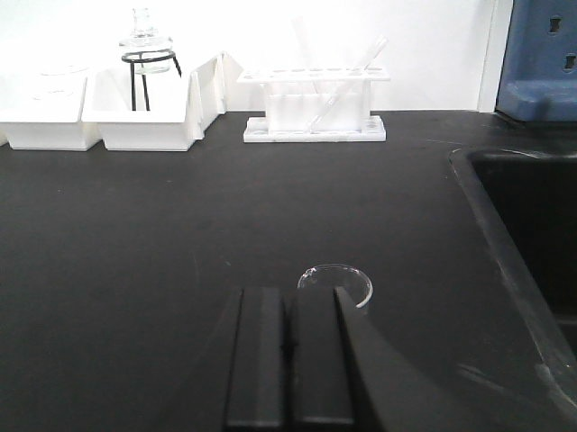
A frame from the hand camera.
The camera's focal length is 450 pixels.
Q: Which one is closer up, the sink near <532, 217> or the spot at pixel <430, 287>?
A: The spot at pixel <430, 287>
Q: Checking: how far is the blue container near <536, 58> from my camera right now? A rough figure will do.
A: ~0.70 metres
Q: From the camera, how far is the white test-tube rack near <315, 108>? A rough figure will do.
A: ~0.67 metres
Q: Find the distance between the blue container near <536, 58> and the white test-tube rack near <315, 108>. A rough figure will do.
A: ~0.35 metres
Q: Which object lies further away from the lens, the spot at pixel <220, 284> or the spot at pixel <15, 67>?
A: The spot at pixel <15, 67>
